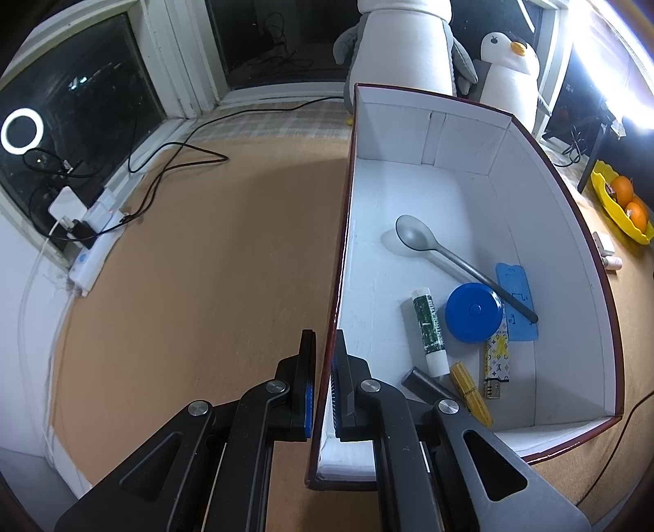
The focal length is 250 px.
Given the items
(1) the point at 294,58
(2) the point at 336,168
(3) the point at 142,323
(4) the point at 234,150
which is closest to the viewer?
(3) the point at 142,323

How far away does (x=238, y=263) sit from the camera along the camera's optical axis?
0.234 meters

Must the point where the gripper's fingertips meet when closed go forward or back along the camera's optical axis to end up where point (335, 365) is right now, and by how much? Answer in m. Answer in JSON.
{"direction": "back", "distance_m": 0.040}

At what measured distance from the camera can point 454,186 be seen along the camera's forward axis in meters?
0.264

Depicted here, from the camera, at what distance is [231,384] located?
0.179 m

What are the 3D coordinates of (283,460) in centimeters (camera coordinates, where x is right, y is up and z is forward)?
(-2.9, -14.0, 14.7)

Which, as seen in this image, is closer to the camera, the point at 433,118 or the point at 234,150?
the point at 433,118

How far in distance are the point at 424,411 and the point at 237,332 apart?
0.551 ft

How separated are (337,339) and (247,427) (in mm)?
55

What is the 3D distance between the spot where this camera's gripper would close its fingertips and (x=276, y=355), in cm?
7.5

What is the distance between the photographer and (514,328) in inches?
6.68

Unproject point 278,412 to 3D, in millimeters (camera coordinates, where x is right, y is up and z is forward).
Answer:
(-14, -46, 73)

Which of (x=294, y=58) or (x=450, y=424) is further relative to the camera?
(x=294, y=58)

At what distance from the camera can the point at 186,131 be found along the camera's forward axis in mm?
408

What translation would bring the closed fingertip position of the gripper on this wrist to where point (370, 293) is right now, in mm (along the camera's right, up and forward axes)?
(40, 17, 76)

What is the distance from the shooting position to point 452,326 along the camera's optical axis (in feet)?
0.575

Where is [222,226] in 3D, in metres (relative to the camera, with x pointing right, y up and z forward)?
(-0.110, 0.050, 0.260)

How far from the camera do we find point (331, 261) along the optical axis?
0.745ft

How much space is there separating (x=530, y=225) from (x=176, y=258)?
1.237ft

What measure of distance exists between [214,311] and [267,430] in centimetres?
16.5

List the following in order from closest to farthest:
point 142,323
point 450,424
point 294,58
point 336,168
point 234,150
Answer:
1. point 450,424
2. point 142,323
3. point 336,168
4. point 234,150
5. point 294,58

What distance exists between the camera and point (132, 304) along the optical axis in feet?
0.724

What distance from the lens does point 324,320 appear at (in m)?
0.200

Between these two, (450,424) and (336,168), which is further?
(336,168)

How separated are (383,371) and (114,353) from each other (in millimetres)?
271

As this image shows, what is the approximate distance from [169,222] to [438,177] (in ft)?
1.126

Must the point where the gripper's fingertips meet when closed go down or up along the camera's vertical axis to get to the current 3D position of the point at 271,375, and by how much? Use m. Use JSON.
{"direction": "down", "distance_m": 0.045}
